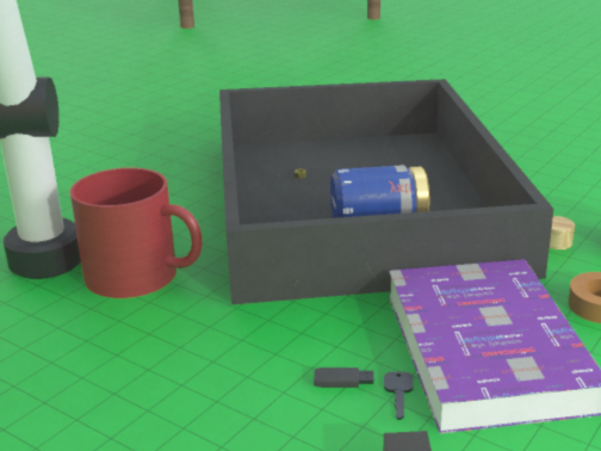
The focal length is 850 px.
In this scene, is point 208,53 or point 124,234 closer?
point 124,234

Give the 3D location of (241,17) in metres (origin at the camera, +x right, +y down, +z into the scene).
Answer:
(-0.122, -0.432, 1.763)

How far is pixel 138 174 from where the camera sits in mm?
827

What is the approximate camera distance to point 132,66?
57.49 inches

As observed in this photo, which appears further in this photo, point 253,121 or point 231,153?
point 253,121

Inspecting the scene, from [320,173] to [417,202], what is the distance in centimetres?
19.2

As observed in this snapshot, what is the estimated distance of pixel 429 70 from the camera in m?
1.41

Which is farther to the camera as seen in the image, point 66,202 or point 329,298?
point 66,202

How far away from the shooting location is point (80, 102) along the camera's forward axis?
1.30 meters

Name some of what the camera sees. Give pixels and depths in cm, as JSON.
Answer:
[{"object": "mug", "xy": [129, 233], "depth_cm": 76.6}, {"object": "book", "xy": [494, 347], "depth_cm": 65.8}, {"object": "USB stick", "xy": [342, 377], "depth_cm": 66.5}]

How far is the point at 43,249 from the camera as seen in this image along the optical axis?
2.674 ft

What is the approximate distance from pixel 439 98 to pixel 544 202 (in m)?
0.37

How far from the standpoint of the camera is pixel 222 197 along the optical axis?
3.227 ft

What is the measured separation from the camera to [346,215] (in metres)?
0.86

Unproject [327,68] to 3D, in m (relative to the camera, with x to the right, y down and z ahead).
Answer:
(0.045, -0.265, 1.429)

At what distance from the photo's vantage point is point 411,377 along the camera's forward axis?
66.8 centimetres

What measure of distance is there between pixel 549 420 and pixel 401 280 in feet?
0.62

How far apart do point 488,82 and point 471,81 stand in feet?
0.09
